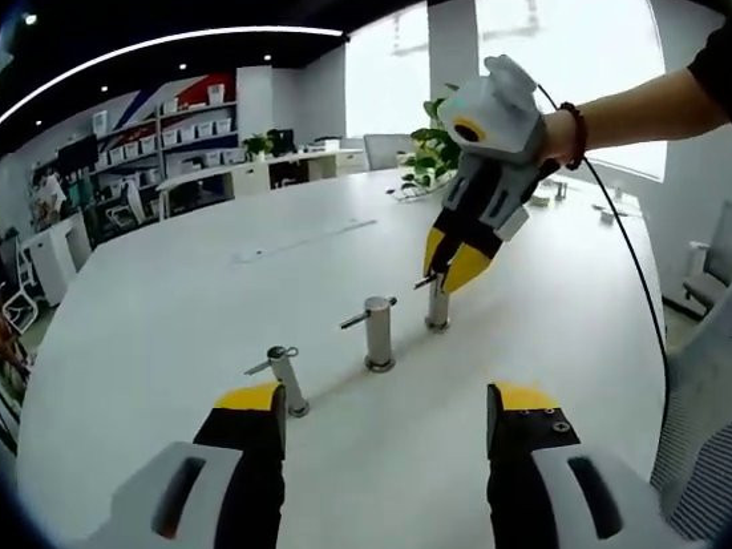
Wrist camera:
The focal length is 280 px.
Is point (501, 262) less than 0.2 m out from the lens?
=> No.
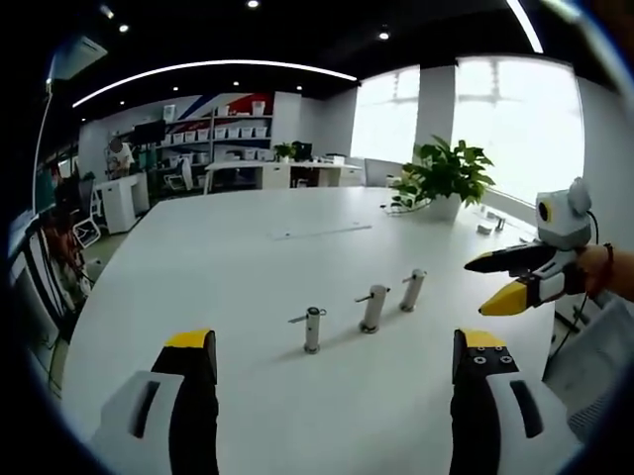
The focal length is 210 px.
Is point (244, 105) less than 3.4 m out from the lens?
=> No.
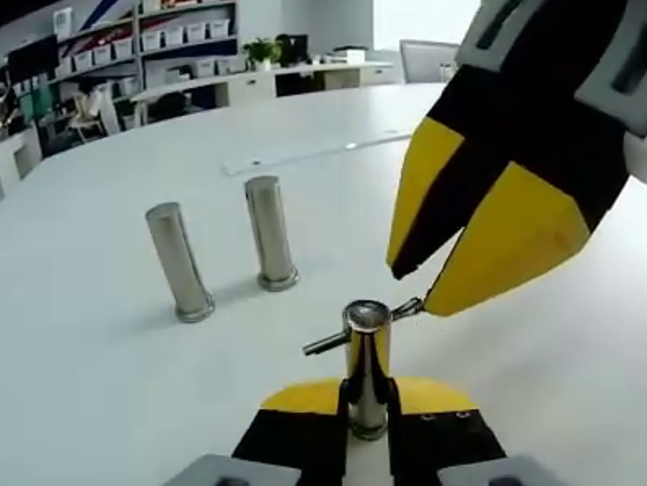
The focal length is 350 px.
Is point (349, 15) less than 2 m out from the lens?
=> No.
